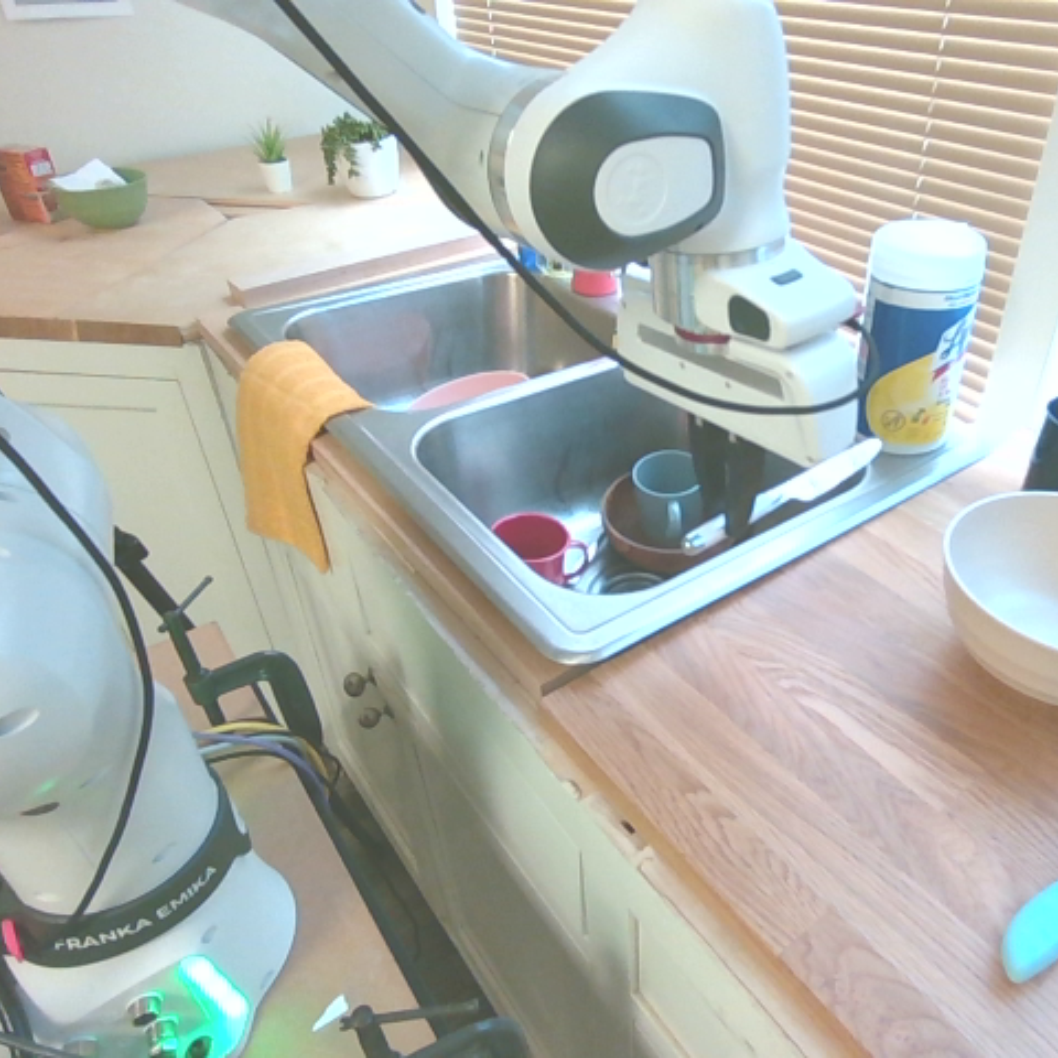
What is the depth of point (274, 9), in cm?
38.1
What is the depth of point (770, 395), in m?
0.542
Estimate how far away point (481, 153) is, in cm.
46.8
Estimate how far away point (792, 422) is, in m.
0.535
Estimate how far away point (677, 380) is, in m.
0.615
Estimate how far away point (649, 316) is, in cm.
61.5
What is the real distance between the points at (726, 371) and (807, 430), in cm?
7.6
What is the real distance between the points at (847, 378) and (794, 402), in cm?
3.5
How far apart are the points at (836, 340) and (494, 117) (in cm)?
22.6
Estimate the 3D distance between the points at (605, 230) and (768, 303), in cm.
11.0
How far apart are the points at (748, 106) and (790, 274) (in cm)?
9.4
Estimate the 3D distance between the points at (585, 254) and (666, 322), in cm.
16.0
